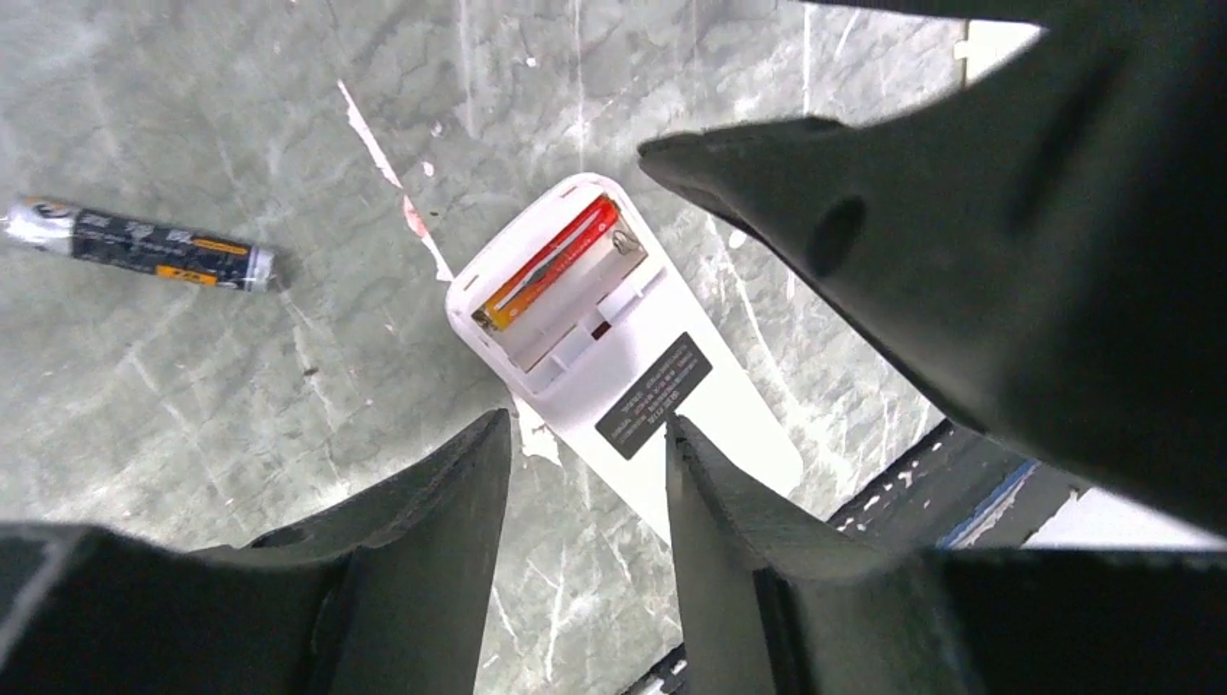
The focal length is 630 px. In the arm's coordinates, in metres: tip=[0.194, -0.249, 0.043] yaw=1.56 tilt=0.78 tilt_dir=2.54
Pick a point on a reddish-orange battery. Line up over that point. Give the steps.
Reddish-orange battery: at (589, 225)
Where the gripper would land: (558, 404)
Gap right in the image ≈ 0.010 m
Gap up in the image ≈ 0.045 m
Image right, in the arm's axes = (cos(yaw), sin(yaw)) = (cos(1.56), sin(1.56)) = (0.011, 1.000)
Image up, in the arm's axes = (-sin(yaw), cos(yaw)) = (-1.000, 0.011)
Move = gap right × image right + gap up × image up = 0.010 × (0.011, 1.000) + 0.045 × (-1.000, 0.011) = (-0.045, 0.010) m
Target = tip + move = (0.194, -0.249) + (-0.045, 0.010) = (0.149, -0.239) m
Length of the move = √((-0.045)² + 0.010²) = 0.046 m
Lined up to begin with (within 0.02 m)? 0.046 ≥ 0.02, so no
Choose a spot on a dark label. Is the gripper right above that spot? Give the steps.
Dark label: at (650, 401)
Where the gripper would land: (558, 404)
Gap right in the image ≈ 0.027 m
Gap up in the image ≈ -0.004 m
Image right, in the arm's axes = (cos(yaw), sin(yaw)) = (cos(1.56), sin(1.56)) = (0.011, 1.000)
Image up, in the arm's axes = (-sin(yaw), cos(yaw)) = (-1.000, 0.011)
Move = gap right × image right + gap up × image up = 0.027 × (0.011, 1.000) + (-0.004) × (-1.000, 0.011) = (0.004, 0.027) m
Target = tip + move = (0.194, -0.249) + (0.004, 0.027) = (0.198, -0.222) m
Length of the move = √(0.004² + 0.027²) = 0.027 m
Lined up (within 0.02 m)? 0.027 ≥ 0.02, so no
